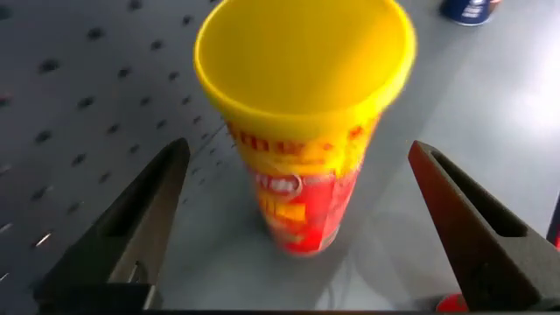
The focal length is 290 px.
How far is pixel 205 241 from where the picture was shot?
10.36 inches

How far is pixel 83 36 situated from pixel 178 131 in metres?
0.10

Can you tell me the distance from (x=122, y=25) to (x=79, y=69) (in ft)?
0.10

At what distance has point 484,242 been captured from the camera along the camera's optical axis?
0.253ft

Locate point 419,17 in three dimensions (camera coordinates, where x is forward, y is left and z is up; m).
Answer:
(0.392, -0.194, 0.203)

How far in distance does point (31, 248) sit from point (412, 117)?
1.113 feet

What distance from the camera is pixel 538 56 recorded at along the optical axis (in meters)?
0.33

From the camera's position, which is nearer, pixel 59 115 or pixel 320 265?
pixel 59 115

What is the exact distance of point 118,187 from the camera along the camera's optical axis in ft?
0.66

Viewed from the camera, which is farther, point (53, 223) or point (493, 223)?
point (53, 223)

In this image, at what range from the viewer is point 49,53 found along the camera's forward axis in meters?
0.13

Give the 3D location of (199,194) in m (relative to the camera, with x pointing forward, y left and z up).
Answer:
(0.285, 0.081, -0.032)

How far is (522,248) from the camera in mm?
71

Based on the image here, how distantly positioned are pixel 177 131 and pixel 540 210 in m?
0.31

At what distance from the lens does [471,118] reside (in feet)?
0.98

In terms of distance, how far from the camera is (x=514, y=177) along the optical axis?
25.9 centimetres

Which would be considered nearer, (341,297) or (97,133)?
(97,133)

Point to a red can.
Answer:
[305,79]
